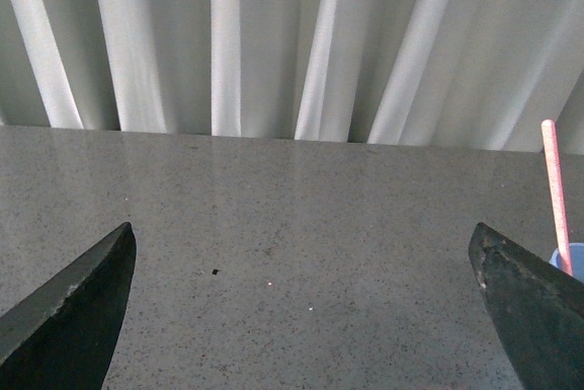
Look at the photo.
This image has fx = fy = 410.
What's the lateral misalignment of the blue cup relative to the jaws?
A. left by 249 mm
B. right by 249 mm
B
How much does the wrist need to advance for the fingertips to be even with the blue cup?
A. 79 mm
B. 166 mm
B
